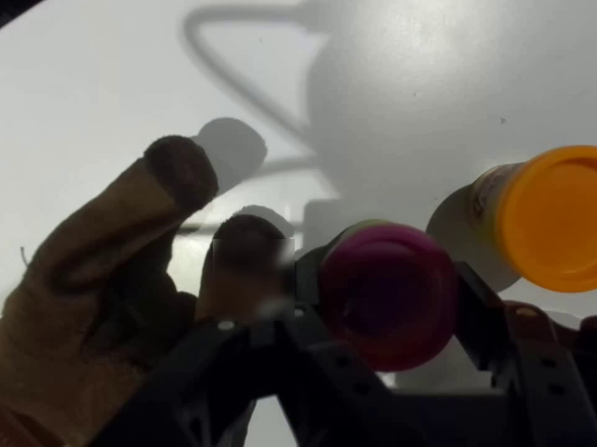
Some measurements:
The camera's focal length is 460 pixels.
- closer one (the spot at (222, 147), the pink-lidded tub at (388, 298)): the pink-lidded tub at (388, 298)
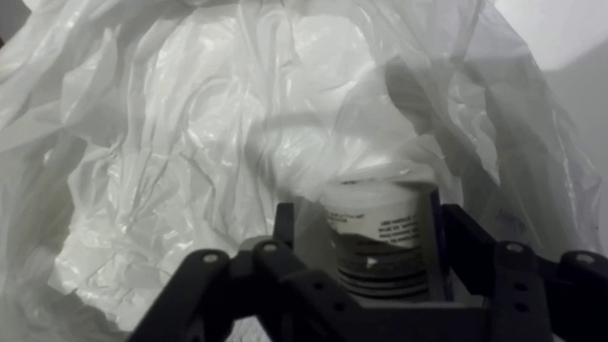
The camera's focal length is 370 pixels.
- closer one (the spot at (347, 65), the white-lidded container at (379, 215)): the white-lidded container at (379, 215)
